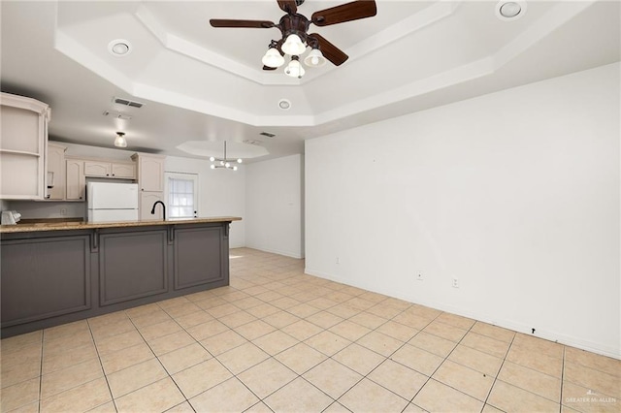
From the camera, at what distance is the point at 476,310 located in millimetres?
3092

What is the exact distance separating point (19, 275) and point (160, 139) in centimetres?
316

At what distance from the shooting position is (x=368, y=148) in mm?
4152

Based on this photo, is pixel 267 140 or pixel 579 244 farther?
pixel 267 140

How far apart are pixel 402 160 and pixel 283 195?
3732mm

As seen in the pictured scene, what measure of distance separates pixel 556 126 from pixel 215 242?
4.37m

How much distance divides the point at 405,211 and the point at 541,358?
6.51ft

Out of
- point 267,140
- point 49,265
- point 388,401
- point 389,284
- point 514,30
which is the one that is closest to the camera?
point 388,401

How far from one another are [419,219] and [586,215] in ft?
5.07

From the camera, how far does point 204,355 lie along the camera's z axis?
2340mm

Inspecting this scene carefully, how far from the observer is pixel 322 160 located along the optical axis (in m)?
4.82

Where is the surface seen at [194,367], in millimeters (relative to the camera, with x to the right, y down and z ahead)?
(-919, 1281, 2158)

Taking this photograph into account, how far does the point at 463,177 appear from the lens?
10.5 ft

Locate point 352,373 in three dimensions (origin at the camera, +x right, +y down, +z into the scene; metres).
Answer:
(0.33, 1.30, 2.11)

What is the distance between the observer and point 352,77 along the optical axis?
10.8ft

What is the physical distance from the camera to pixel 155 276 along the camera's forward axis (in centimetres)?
359

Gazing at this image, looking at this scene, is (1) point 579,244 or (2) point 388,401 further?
(1) point 579,244

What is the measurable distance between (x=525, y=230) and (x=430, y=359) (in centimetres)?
166

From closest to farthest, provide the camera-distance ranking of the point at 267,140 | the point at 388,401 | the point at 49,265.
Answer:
the point at 388,401
the point at 49,265
the point at 267,140

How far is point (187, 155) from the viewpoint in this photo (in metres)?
6.80

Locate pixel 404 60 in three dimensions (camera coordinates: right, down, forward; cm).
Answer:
(99, -154, 288)

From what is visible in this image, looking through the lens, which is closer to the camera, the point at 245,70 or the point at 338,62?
the point at 338,62

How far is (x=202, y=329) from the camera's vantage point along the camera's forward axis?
112 inches
